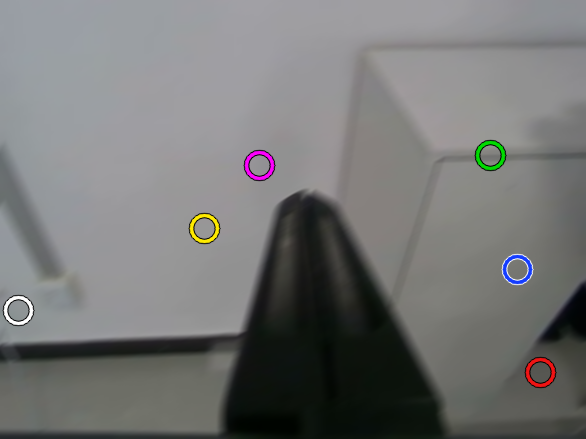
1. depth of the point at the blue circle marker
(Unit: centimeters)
45.2
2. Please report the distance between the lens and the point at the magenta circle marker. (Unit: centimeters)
62.4
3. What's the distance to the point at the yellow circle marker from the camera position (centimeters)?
68.7
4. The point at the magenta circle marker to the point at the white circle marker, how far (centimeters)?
57.4
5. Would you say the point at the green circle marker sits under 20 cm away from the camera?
No.
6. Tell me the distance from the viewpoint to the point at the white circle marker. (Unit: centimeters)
76.4
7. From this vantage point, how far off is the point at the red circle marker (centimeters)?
82.7
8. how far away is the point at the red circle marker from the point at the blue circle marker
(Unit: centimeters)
51.7
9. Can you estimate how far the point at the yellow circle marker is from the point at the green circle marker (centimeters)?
47.2
